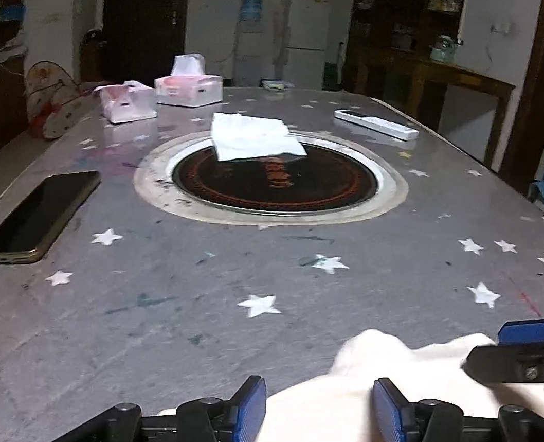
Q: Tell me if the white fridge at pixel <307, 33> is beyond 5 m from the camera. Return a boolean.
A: false
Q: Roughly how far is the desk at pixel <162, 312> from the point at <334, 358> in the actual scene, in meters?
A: Looks like 0.105 m.
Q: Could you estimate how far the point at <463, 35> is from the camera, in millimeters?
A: Looks like 2428 mm.
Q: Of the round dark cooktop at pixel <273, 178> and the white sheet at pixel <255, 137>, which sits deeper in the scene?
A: Farther: the white sheet
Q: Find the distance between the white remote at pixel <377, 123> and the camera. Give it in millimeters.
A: The white remote at pixel <377, 123> sits about 628 mm away.
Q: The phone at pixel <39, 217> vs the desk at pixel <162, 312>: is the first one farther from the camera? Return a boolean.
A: true
